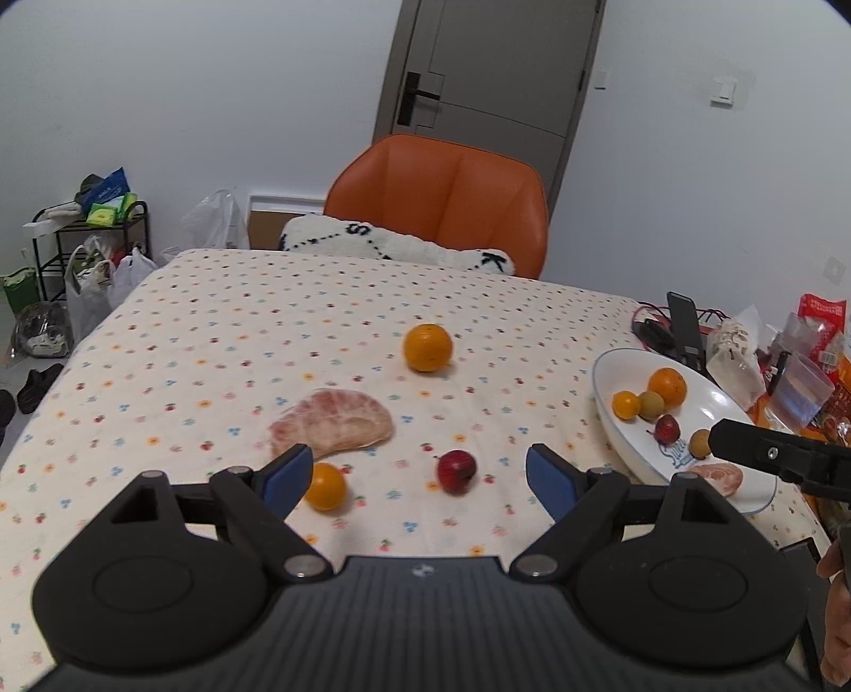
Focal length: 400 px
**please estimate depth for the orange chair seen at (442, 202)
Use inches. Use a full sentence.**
Looking through the camera, the orange chair seen at (442, 202) is about 32.4 in away.

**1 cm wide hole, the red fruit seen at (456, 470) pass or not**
No.

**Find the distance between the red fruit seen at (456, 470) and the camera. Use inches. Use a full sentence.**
The red fruit seen at (456, 470) lies at roughly 8.6 in from the camera.

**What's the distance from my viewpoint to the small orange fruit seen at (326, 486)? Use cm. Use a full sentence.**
The small orange fruit seen at (326, 486) has a depth from the camera of 19.2 cm.

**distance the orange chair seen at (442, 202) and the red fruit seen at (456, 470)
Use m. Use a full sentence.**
The red fruit seen at (456, 470) lies at a distance from the orange chair seen at (442, 202) of about 0.724 m.

